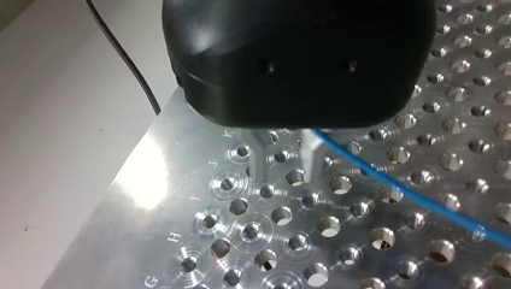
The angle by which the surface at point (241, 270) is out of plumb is 90 degrees.
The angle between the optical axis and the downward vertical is 42 degrees.
